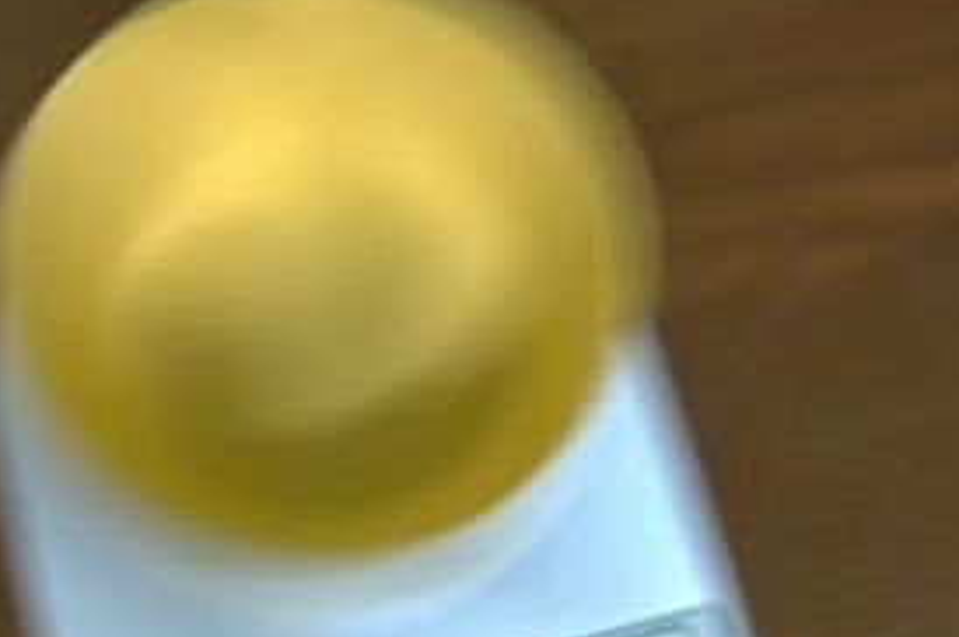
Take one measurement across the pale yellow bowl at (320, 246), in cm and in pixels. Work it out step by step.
Real size ≈ 11.7 cm
Edges: (108, 31), (541, 464)
Size in pixels = √((541 − 108)² + (464 − 31)²) = 612 px
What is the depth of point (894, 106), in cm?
31.8
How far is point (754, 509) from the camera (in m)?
0.29
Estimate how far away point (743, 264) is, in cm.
30.5
